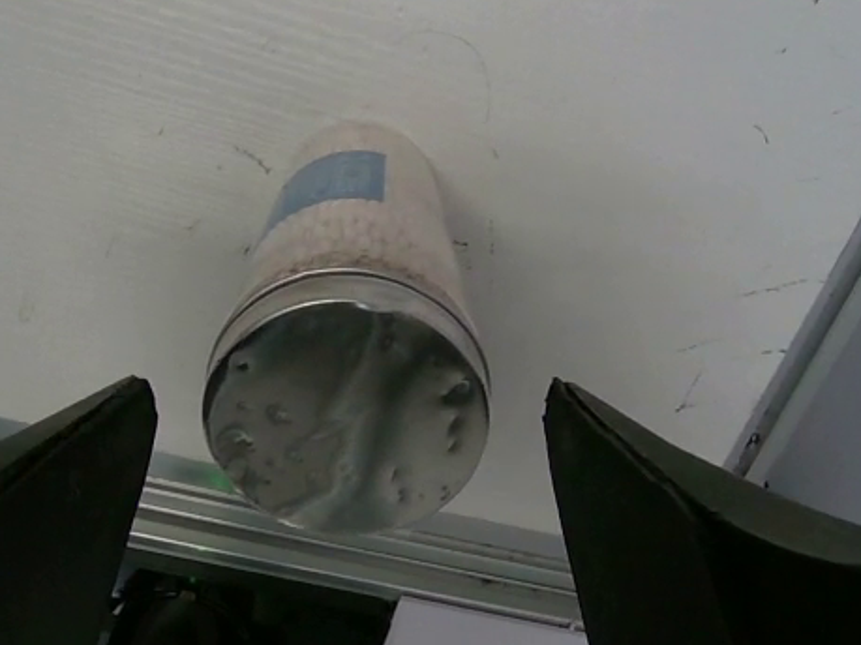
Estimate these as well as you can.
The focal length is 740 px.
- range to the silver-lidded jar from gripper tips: 0.4in.
